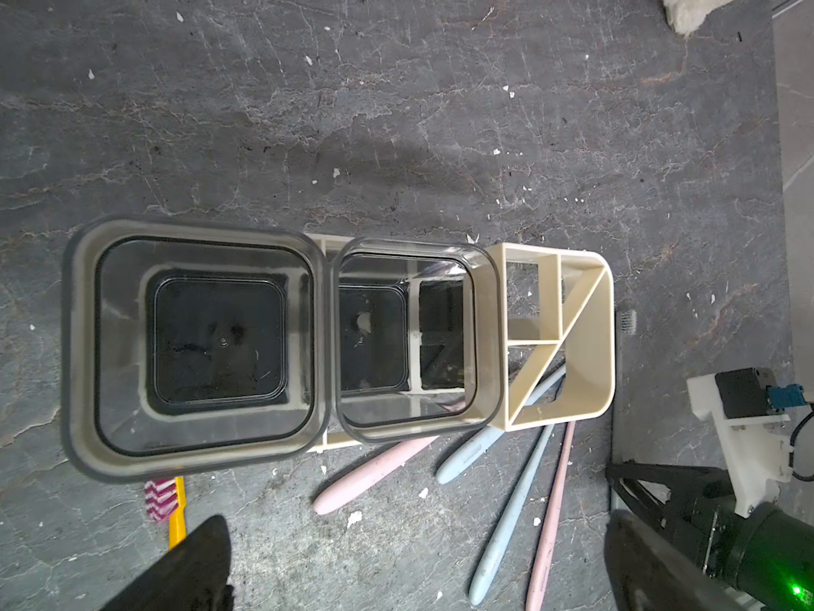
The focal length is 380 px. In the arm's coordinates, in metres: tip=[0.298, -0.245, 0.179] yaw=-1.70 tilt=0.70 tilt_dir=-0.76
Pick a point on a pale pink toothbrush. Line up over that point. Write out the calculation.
Pale pink toothbrush: pixel (542, 562)
Going straight down, the gripper lands at: (305, 429)
Gap right in the image ≈ 0.193 m
Gap up in the image ≈ -0.116 m
Image right, in the arm's axes = (cos(yaw), sin(yaw)) = (cos(-1.70), sin(-1.70)) = (-0.129, -0.992)
Image up, in the arm's axes = (-sin(yaw), cos(yaw)) = (0.992, -0.129)
Move = gap right × image right + gap up × image up = 0.193 × (-0.129, -0.992) + (-0.116) × (0.992, -0.129) = (-0.140, -0.176) m
Goal = tip + move = (0.298, -0.245) + (-0.140, -0.176) = (0.158, -0.421) m
Distance to move = √((-0.140)² + (-0.176)²) = 0.225 m
Lined up already (within 0.02 m)? 0.225 ≥ 0.02, so no
